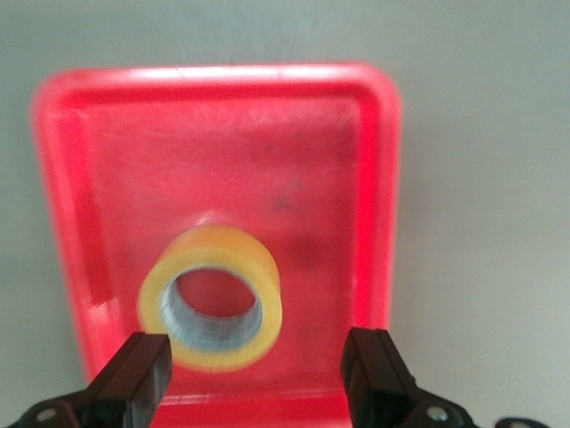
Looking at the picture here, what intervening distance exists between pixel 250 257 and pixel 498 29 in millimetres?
259

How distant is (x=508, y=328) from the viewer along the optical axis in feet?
1.255

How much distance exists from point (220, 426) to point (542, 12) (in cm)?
44.7

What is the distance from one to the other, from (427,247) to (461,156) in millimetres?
84

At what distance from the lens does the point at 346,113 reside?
0.312m

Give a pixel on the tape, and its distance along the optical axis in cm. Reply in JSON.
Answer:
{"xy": [212, 295], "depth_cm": 36.0}

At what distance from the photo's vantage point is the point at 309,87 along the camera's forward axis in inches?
11.53

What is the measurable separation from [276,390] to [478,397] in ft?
0.691

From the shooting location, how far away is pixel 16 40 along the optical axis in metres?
0.289

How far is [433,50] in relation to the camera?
30.3cm

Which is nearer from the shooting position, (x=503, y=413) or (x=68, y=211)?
(x=68, y=211)

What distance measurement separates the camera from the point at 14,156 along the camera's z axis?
1.033ft

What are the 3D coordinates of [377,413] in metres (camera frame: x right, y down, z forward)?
(0.029, 0.062, 0.122)

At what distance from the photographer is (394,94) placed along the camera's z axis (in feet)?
0.920

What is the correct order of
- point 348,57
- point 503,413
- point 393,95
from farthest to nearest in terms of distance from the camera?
point 503,413 → point 348,57 → point 393,95

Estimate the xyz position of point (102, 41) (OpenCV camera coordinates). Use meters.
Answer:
(-0.136, -0.129, 0.292)

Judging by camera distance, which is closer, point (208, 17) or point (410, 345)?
point (208, 17)

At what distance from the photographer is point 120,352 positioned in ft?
0.462
